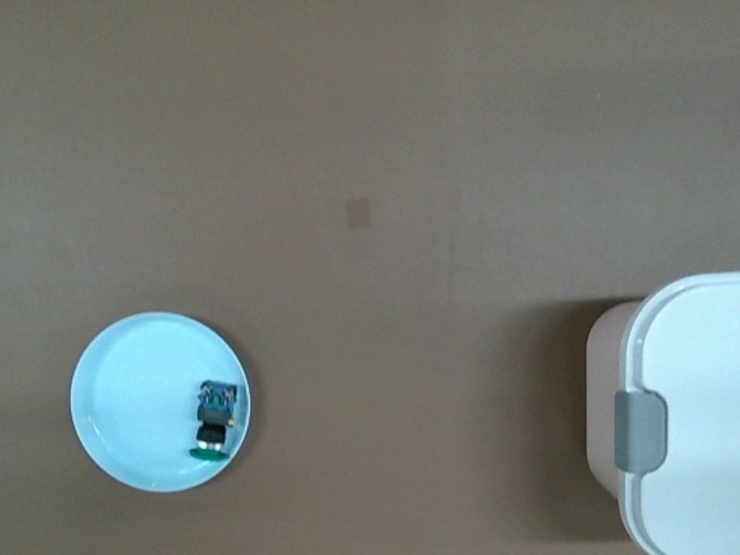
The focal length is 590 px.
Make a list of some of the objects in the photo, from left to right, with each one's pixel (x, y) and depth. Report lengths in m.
1. light blue plate: [134, 386]; 0.608 m
2. small toy figure: [217, 400]; 0.580 m

